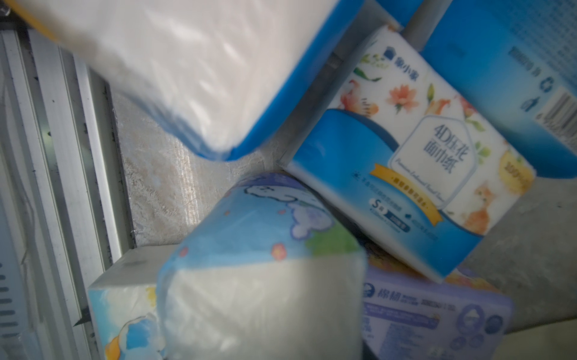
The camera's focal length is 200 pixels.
Suppose a robot drags the white-sided tissue pack at (401, 155) a little to the left. Relative to the image, is that toward the centre or away from the centre?
[1] away from the centre [2] toward the centre
Answer:
2
Sorting detections by x descending, would the white-sided tissue pack at (401, 155) come after or before an object sitting exactly at the image centre?
[1] before [2] after
Answer:
1
Calling sorted(objects, key=lambda o: o.y) on pixel coordinates with y pointing down, which is last, the white-sided tissue pack at (401, 155) or the blue-and-white tissue pack at (217, 64)?
[1] the blue-and-white tissue pack [2] the white-sided tissue pack
Answer:
2
Is the claim 'the light-blue-edged pack at (502, 48) is not on the left side of the photo' correct?
[1] no [2] yes
Answer:
2
When handing tools across in bottom-to-top image order, which of the light-blue-edged pack at (502, 48) or the white-sided tissue pack at (401, 155) passes over first?
[1] the white-sided tissue pack [2] the light-blue-edged pack
Answer:
1
First claim: the blue-and-white tissue pack at (217, 64) is closer to the camera than the light-blue-edged pack at (502, 48). Second claim: the light-blue-edged pack at (502, 48) is closer to the camera than the blue-and-white tissue pack at (217, 64). Which should be accepted, the first claim or the second claim?
[1] the first claim [2] the second claim
Answer:
1
